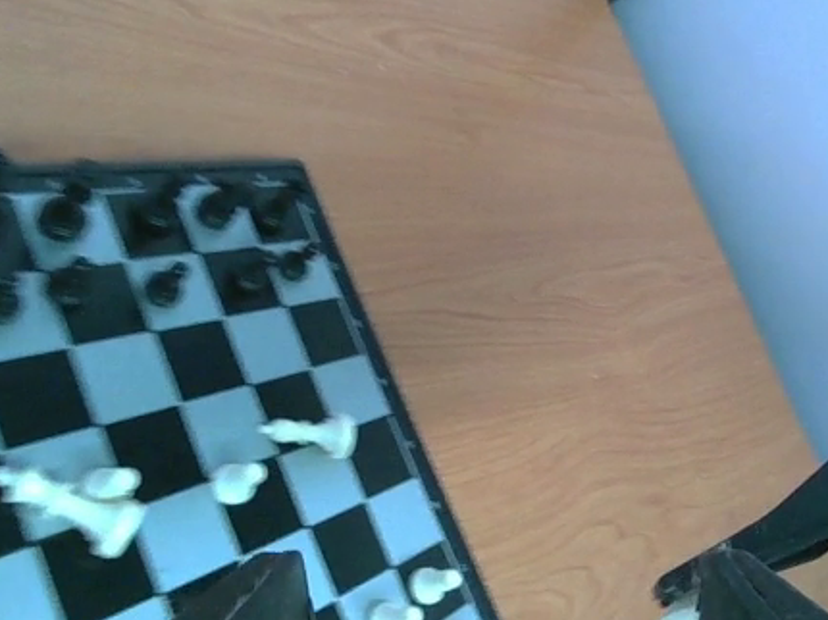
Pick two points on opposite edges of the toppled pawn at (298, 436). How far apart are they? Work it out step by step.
True size ≈ 3.6 cm
Edges: (266, 436), (355, 436)
Size in pixels = 355 - 266 = 89 px
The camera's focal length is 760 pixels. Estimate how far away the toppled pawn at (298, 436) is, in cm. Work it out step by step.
Depth = focal length · true size / size in pixels = 760 · 3.6 / 89 = 30.7 cm
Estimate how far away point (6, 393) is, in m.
0.26
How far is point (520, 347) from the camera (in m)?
0.47
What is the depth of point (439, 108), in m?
0.52
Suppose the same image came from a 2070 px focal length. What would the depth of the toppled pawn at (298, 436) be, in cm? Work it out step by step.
Depth = focal length · true size / size in pixels = 2070 · 3.6 / 89 = 83.7 cm
